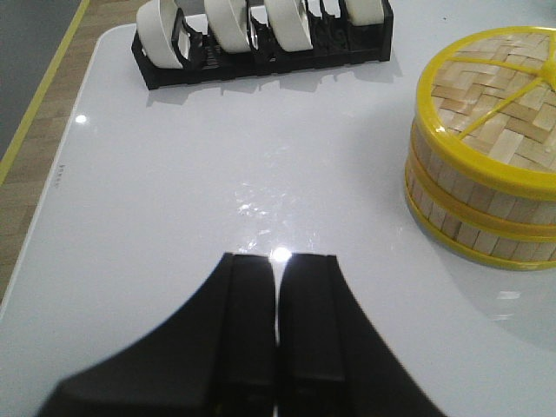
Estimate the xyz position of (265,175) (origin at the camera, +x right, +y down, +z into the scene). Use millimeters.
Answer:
(-18, -19, 565)

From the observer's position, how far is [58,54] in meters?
2.26

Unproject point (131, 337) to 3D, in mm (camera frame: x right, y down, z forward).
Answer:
(-153, 155, 448)

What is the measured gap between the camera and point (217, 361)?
0.07 meters

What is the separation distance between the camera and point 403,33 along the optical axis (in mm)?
726

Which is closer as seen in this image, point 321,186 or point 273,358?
point 273,358

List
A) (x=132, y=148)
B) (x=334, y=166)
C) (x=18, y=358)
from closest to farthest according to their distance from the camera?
(x=18, y=358) < (x=334, y=166) < (x=132, y=148)

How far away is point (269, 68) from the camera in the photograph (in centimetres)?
69.0

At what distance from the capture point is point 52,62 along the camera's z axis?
7.233 ft

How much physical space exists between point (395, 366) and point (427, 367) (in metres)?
0.37

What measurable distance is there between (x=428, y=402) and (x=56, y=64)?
254.2cm

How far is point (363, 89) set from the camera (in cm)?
65.2

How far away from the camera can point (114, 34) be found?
831mm

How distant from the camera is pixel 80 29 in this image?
2435mm

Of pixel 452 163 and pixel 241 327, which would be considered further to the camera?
pixel 452 163

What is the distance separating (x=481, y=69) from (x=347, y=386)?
419 millimetres

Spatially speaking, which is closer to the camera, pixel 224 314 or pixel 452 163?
pixel 224 314

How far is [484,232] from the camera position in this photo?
0.42 metres

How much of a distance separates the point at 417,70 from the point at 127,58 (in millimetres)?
504

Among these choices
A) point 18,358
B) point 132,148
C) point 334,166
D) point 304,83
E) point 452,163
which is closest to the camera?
point 452,163

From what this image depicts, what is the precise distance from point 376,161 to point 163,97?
1.185 feet

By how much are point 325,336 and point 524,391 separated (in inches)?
15.23

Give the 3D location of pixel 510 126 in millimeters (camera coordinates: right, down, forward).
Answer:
(202, -55, 374)
